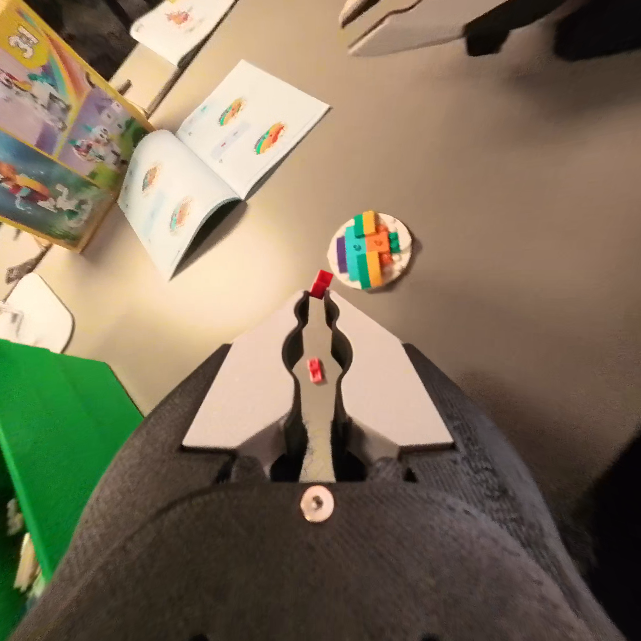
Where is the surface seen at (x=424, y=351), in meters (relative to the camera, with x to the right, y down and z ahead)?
(0.070, 0.021, 0.182)

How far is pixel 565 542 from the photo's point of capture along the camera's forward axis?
0.446 ft

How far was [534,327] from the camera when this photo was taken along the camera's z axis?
163 mm

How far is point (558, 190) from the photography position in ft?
0.58

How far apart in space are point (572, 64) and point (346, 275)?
22.1 centimetres

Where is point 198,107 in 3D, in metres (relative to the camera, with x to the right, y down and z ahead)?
(-0.154, -0.270, 0.340)

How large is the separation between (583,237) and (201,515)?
0.23 meters

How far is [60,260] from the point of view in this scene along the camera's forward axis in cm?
36.7

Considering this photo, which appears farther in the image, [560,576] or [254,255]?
[254,255]

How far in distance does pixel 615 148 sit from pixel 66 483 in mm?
390

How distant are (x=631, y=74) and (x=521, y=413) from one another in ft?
0.78

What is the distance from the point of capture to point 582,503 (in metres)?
0.14

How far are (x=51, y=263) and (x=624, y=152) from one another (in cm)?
60.1

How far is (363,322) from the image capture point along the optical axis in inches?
4.26

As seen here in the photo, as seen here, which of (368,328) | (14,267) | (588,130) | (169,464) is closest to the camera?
(169,464)

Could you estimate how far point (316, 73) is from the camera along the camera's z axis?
0.28 meters

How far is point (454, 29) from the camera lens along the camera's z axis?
0.510 feet

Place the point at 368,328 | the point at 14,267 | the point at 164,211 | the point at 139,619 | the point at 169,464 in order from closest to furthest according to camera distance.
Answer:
the point at 139,619 < the point at 169,464 < the point at 368,328 < the point at 164,211 < the point at 14,267

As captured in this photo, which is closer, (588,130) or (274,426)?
(274,426)

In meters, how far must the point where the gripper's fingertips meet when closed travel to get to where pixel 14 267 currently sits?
0.53

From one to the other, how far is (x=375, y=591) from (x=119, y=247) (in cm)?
40.6

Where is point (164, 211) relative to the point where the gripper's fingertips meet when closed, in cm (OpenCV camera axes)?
(-16.8, -10.2, 13.8)

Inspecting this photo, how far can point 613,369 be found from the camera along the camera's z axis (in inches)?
5.74

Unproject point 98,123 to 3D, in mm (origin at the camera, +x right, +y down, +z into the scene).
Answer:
(-254, -226, 308)

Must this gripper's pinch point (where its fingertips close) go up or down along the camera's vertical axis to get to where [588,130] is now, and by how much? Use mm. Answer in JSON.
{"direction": "up", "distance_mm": 112}

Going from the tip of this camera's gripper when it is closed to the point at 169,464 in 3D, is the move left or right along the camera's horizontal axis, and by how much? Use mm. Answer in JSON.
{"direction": "left", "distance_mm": 34}

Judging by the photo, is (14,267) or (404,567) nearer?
(404,567)
